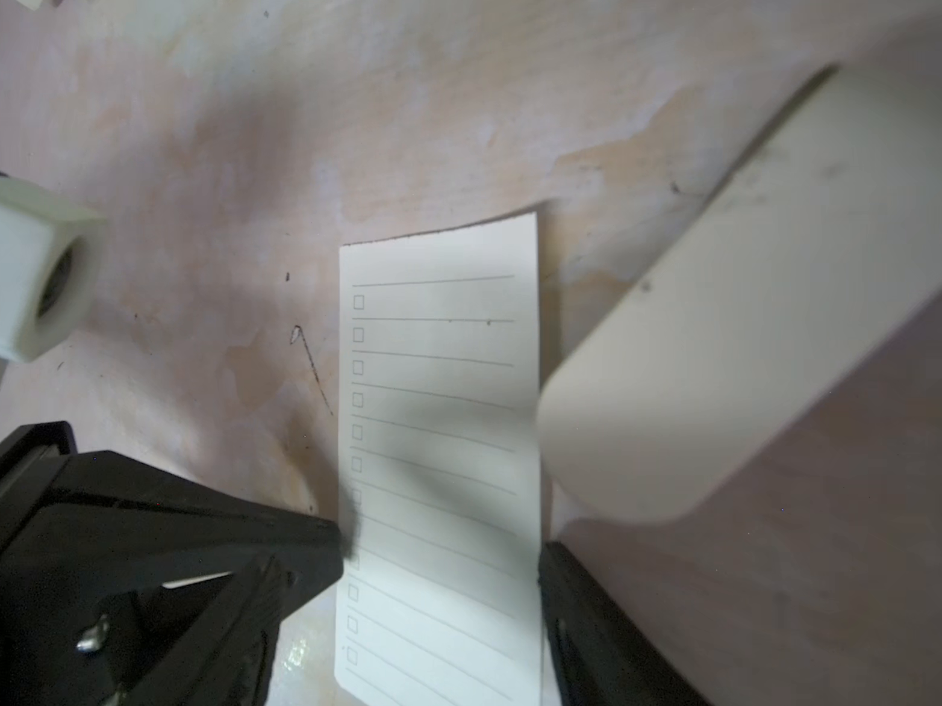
(1) To point my fingers straight at the white lined receipt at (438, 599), up or down in my image? Tell me briefly.
Solution: Down, toward the white lined receipt.
(2) To get my fingers lined up with the white lined receipt, which way and how far do I move sideways? (Unit: mm) Answer in a sentence.
Solution: That's 7 mm right.
(3) What is the depth value of the white lined receipt? (Unit: mm) Answer in a sentence.
Solution: I'd estimate 118 mm.
